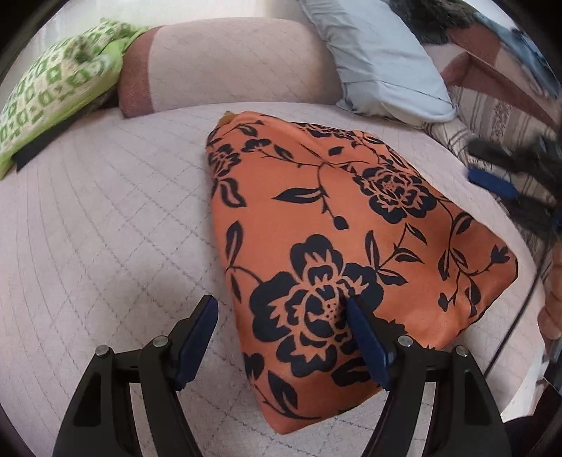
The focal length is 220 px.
What depth does the camera see pixel 171,223 at in centimeters? A rough figure will do. Tell me briefly.
Answer: Along the camera's viewing axis, pixel 171,223 is 16 cm out.
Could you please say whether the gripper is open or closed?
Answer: The gripper is open.
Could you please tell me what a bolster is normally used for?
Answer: A bolster is normally used to support the head, back or arms when someone sits or lies down.
How far away does pixel 422,333 sit from the point where this was shot in centimeters? A rough figure will do. Use a full sentence.
Answer: In this image, the depth of pixel 422,333 is roughly 10 cm.
Estimate the camera's range to the pinkish bolster at pixel 228,60. I need it in centimeters. A rough figure will do. Use a full sentence.
Answer: In camera coordinates, the pinkish bolster at pixel 228,60 has a depth of 30 cm.
What is the range offset of the bare quilted bed cover at pixel 105,211 behind the orange cloth at pixel 337,225 in centimeters? A rough figure will do. Use a full sentence.
Answer: The additional distance from the camera to the bare quilted bed cover at pixel 105,211, beyond the orange cloth at pixel 337,225, is 3 cm.
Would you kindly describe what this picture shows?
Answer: An orange cloth item with a dark floral pattern lies on a pale quilted surface, with cushions behind it, black gripper fingers in front and part of a hand at the right edge.
